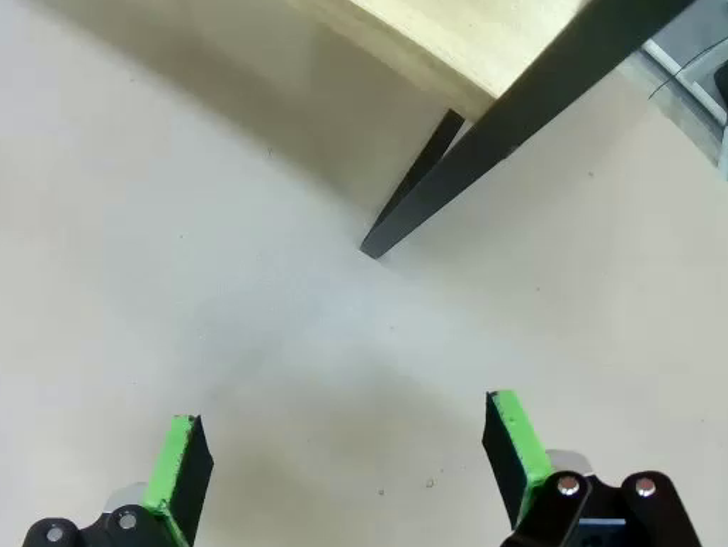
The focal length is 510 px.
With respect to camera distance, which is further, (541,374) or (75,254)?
(541,374)

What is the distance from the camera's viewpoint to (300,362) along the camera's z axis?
0.243m

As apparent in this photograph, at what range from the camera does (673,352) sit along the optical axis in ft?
0.944

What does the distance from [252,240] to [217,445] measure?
103 millimetres

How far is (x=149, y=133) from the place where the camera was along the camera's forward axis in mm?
243

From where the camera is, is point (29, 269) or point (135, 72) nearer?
point (29, 269)

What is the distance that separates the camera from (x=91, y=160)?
0.235 metres

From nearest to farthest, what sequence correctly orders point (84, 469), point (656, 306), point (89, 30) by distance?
point (84, 469)
point (89, 30)
point (656, 306)

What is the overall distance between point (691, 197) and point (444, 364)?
0.224m

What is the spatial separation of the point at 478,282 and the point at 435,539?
139 millimetres

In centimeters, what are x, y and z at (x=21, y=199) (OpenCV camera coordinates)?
(-18.1, -3.9, 22.5)

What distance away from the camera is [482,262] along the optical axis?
0.880 ft

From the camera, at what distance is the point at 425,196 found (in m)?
0.172

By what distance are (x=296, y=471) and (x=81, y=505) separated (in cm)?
11.4

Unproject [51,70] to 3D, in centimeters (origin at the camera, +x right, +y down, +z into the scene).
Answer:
(-17.8, -11.7, 23.6)

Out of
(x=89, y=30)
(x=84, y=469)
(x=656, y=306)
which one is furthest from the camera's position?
(x=656, y=306)

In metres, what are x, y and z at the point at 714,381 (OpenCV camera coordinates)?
(0.248, 0.077, 0.293)

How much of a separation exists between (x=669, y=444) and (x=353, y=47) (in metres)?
0.318

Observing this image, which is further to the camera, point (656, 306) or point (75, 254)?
point (656, 306)

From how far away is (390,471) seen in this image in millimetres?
244

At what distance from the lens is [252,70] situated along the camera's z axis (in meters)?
0.259

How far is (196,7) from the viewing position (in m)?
0.257

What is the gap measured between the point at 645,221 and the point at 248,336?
0.833 ft
